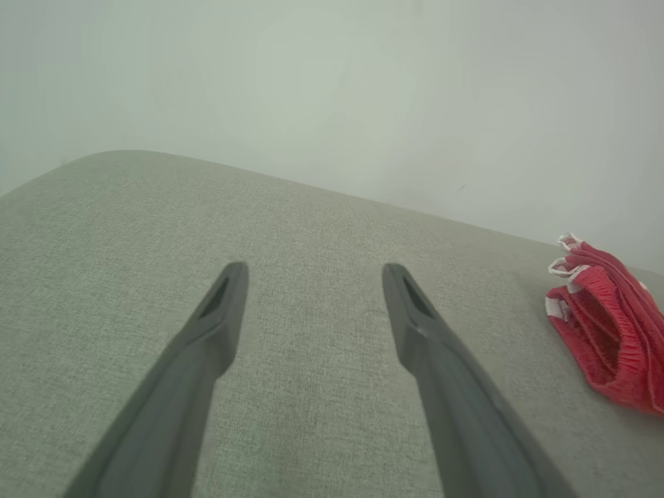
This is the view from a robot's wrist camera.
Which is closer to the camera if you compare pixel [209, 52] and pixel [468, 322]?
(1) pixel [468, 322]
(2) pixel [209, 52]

1

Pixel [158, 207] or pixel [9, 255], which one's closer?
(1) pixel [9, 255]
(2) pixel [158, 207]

1

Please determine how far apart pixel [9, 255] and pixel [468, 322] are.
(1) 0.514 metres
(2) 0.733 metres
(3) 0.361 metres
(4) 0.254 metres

3

